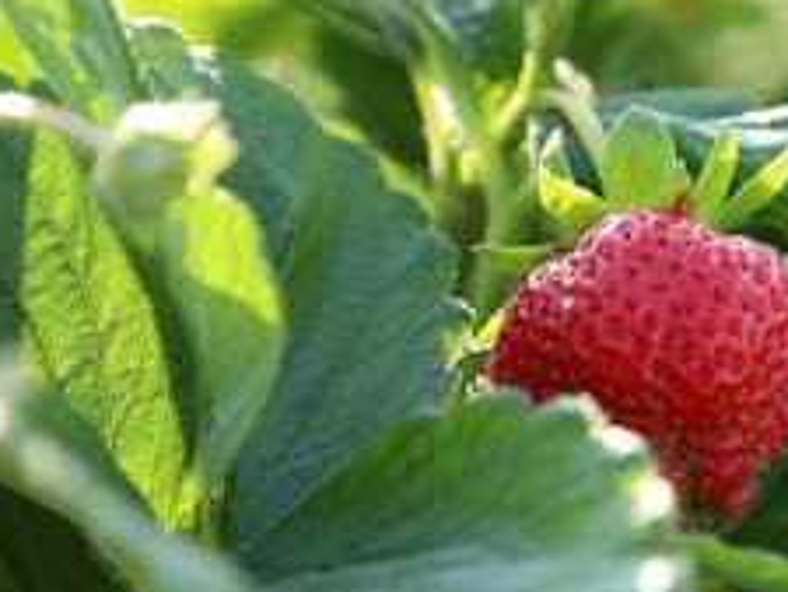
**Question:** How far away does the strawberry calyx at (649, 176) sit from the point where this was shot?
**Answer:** 52.0cm.

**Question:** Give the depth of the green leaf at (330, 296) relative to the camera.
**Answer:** 51.0cm.

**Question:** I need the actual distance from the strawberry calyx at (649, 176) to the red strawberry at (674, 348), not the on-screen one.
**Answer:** 1.9cm.

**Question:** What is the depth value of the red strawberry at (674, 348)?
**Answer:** 51.4cm.

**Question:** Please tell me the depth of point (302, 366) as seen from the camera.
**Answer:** 50.3cm.

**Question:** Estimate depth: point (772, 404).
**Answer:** 51.6cm.

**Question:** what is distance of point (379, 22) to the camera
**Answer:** 57.2cm.

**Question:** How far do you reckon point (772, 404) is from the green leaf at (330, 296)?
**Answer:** 4.7cm.

